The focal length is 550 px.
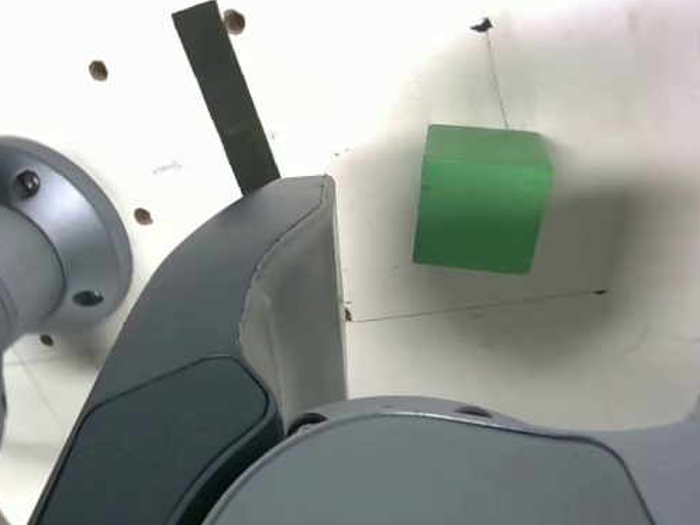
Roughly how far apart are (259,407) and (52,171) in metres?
0.213

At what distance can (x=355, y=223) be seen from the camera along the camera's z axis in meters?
0.235

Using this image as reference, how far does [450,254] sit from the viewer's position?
0.623ft

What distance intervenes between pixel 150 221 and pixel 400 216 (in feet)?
0.381

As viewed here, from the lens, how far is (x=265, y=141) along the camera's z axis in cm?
22.3

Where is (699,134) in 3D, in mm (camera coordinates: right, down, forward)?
(123, -45, 196)

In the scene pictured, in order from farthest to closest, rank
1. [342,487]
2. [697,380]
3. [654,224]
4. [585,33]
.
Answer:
1. [697,380]
2. [654,224]
3. [585,33]
4. [342,487]

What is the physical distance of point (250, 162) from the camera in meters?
0.229

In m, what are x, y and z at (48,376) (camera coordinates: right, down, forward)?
(-0.178, 0.067, 0.319)

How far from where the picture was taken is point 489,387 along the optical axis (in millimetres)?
268

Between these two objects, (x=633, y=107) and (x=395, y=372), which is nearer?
(x=633, y=107)

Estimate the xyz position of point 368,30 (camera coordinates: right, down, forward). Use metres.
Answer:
(0.007, -0.084, 0.195)

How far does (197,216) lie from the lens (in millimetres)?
246

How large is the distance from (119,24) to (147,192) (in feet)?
0.236

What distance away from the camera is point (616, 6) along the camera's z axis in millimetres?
179

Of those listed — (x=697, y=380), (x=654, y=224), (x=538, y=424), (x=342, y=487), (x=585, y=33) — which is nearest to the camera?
(x=342, y=487)

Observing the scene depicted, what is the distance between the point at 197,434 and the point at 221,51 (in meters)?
0.177

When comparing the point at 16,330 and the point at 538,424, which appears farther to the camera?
the point at 538,424

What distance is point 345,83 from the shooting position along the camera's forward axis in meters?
0.206

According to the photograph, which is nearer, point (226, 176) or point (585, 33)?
point (585, 33)

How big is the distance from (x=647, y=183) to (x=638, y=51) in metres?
0.049

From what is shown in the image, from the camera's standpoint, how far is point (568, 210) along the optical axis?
0.217 m

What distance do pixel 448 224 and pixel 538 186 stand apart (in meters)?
0.031
